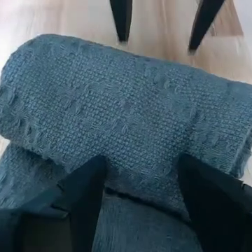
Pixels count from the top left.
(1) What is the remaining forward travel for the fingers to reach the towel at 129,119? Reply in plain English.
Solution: Along the tool axis, the towel at 129,119 sits beyond the tool tip by 9 mm.
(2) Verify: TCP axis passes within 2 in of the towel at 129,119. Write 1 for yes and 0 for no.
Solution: 1
